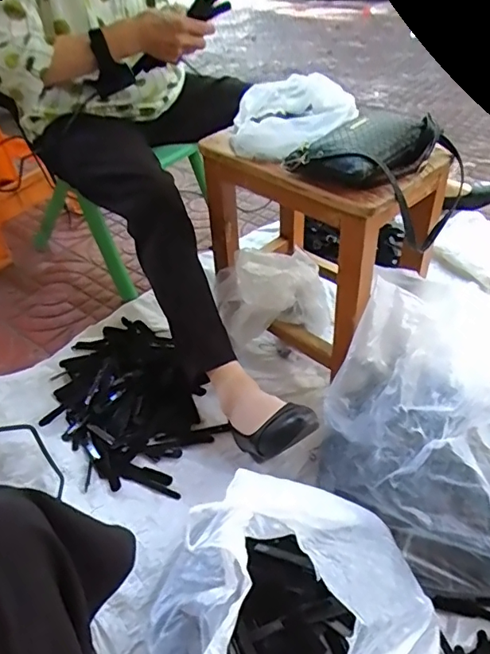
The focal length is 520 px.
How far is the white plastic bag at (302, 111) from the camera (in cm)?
76.5
